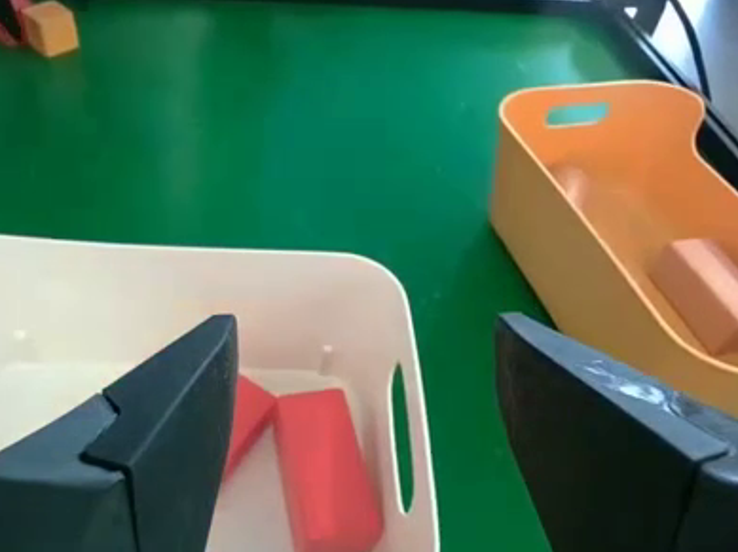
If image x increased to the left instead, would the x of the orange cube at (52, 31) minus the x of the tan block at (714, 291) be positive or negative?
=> positive
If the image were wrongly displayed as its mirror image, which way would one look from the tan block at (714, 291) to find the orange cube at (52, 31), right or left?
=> right
